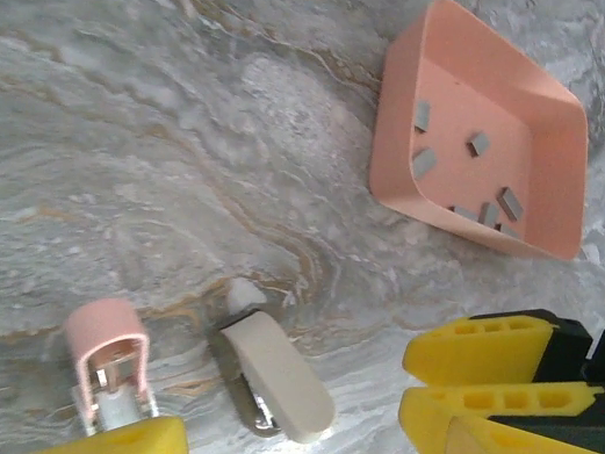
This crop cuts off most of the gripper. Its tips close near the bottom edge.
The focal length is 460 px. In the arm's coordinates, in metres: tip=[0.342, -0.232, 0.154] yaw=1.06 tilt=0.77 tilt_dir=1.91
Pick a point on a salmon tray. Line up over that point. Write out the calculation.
Salmon tray: at (397, 131)
Spot straight below the gripper: (154, 374)
Error right in the picture ~ 0.124 m
Error up in the picture ~ 0.133 m
Picture right, in the arm's axes = (cos(yaw), sin(yaw)) = (cos(1.06), sin(1.06)) = (0.489, 0.872)
Picture up, in the arm's axes = (-sin(yaw), cos(yaw)) = (-0.872, 0.489)
Move = error right * picture right + error up * picture up = 0.124 * (0.489, 0.872) + 0.133 * (-0.872, 0.489) = (-0.055, 0.173) m
New position = tip + move = (0.342, -0.232) + (-0.055, 0.173) = (0.287, -0.059) m
Length of the move = sqrt((-0.055)**2 + 0.173**2) = 0.182 m
Lined up to begin with (within 0.02 m)? 0.182 >= 0.02, so no
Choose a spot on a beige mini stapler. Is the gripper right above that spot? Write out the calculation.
Beige mini stapler: at (279, 375)
Spot straight below the gripper: (154, 374)
Error right in the picture ~ 0.047 m
Error up in the picture ~ 0.000 m
Picture right, in the arm's axes = (cos(yaw), sin(yaw)) = (cos(1.06), sin(1.06)) = (0.489, 0.872)
Picture up, in the arm's axes = (-sin(yaw), cos(yaw)) = (-0.872, 0.489)
Move = error right * picture right + error up * picture up = 0.047 * (0.489, 0.872) + 0.000 * (-0.872, 0.489) = (0.023, 0.041) m
New position = tip + move = (0.342, -0.232) + (0.023, 0.041) = (0.365, -0.191) m
Length of the move = sqrt(0.023**2 + 0.041**2) = 0.047 m
Lined up (within 0.02 m)? 0.047 >= 0.02, so no
